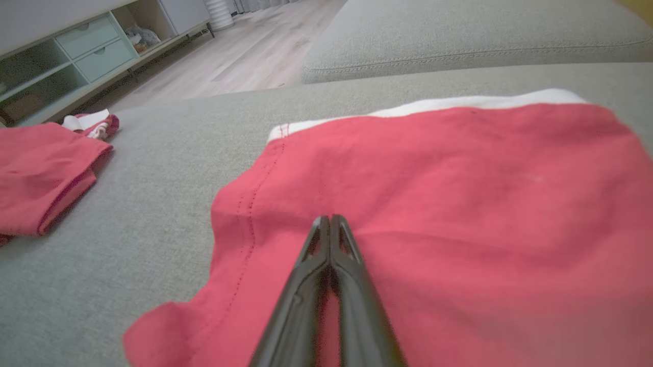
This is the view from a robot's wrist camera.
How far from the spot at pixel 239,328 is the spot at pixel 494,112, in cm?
Close to 13 cm.
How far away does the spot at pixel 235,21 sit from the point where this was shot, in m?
Roughly 2.95 m from the viewpoint.
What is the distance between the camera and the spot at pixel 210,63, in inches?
It's roughly 74 in from the lens.
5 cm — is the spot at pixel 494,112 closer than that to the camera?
No.
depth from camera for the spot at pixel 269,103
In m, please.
The depth is 0.26 m.
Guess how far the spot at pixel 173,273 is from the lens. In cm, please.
Looks like 13 cm.
